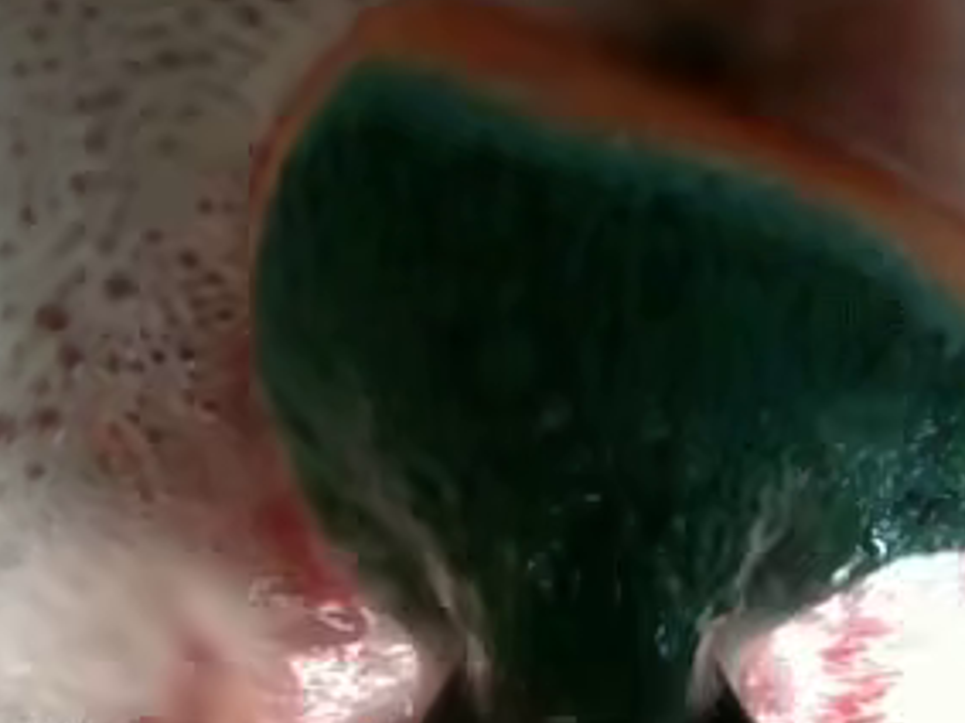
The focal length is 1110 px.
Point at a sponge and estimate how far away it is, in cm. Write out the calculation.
Location: (670, 376)
Opposite edges: (336, 49), (855, 581)
Size in pixels = √((855 − 336)² + (581 − 49)²) = 743 px
Physical size ≈ 6.2 cm
Distance from the camera = focal length × physical size ÷ size in pixels = 1110 × 6.2 ÷ 743 = 9.3 cm
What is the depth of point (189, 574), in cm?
10.4
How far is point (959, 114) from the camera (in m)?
0.092
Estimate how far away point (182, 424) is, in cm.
9.9
